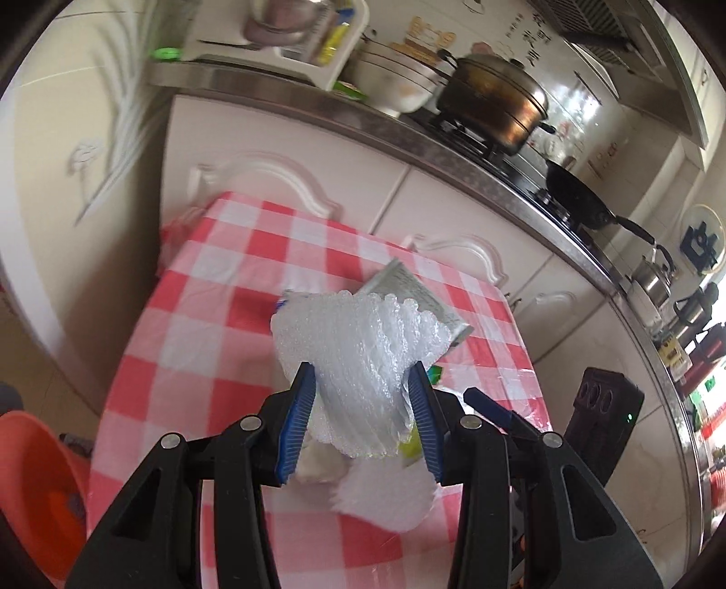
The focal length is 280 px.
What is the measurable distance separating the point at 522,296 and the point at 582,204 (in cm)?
37.0

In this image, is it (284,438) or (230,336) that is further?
(230,336)

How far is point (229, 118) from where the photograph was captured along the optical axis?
0.313 m

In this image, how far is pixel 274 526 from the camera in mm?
153

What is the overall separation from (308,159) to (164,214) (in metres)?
0.295

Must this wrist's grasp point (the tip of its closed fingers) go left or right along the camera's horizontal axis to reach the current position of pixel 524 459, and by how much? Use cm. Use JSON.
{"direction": "right", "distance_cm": 4.6}

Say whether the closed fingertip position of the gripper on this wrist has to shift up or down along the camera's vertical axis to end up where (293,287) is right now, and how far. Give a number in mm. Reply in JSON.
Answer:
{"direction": "up", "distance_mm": 48}

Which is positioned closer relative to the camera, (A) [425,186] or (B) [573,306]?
(A) [425,186]

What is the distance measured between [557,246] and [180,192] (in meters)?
0.756

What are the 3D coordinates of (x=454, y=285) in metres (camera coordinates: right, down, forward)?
(0.168, -0.026, 0.503)

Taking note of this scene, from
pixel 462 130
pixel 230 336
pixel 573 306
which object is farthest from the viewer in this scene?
pixel 573 306

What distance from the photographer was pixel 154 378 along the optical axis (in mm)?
183

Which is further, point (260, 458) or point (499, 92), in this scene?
point (499, 92)

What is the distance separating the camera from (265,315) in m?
0.284

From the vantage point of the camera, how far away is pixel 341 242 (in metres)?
0.430

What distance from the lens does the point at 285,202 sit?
428 millimetres

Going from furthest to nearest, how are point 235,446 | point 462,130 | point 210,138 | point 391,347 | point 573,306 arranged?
point 573,306
point 462,130
point 210,138
point 391,347
point 235,446

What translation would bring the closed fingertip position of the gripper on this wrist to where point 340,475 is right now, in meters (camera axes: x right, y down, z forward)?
(-0.018, 0.100, 0.052)

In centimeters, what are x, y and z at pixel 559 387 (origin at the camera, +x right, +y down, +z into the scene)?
(68.9, 31.2, 78.1)

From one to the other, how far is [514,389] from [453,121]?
0.600m

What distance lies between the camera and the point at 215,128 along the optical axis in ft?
1.050

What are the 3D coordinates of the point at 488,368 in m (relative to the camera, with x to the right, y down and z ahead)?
(0.186, 0.105, 0.385)

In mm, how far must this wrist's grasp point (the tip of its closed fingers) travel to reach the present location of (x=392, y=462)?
93

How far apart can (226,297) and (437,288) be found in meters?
0.332

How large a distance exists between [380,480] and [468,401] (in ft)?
0.395

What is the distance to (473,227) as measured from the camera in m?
0.490

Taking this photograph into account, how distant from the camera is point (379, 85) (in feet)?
1.034
